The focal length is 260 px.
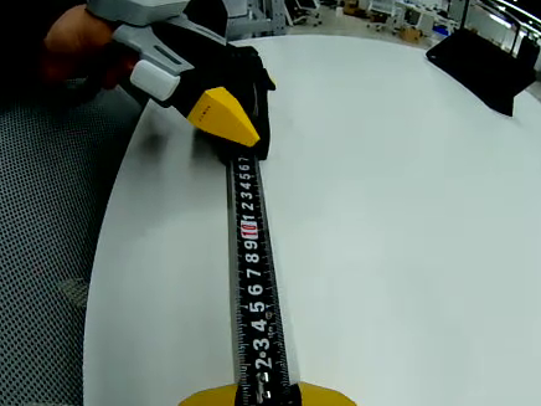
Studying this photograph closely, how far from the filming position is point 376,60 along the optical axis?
1.290 ft

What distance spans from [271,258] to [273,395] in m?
0.07

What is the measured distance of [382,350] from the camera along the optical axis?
11.7 cm

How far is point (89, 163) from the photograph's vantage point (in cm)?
23.1

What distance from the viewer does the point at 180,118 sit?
0.27m

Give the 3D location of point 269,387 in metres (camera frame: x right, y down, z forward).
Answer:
(0.000, 0.079, 0.093)

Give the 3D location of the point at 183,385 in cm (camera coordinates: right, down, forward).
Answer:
(-4.7, 9.4, 10.9)

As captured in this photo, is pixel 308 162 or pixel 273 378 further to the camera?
pixel 308 162

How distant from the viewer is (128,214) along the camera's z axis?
187 mm

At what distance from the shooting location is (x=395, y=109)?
27.3 cm

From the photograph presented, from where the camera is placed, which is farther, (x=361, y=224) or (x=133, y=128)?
(x=133, y=128)

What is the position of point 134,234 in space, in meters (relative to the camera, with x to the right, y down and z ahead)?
(-0.099, 0.019, 0.174)

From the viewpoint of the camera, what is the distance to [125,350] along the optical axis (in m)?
0.12

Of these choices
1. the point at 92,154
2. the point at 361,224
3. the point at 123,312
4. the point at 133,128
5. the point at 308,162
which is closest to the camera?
the point at 123,312

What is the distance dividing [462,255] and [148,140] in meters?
0.30

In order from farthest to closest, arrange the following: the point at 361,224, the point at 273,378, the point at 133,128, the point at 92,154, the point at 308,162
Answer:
the point at 133,128
the point at 92,154
the point at 308,162
the point at 361,224
the point at 273,378

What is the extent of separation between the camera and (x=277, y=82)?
1.025 feet

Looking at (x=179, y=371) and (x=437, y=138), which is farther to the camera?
(x=437, y=138)

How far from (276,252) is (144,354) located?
10.1 centimetres

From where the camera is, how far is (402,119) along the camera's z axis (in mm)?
260

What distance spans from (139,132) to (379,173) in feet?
0.81

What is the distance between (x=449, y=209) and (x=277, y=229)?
142 millimetres

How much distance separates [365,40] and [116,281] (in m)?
0.63
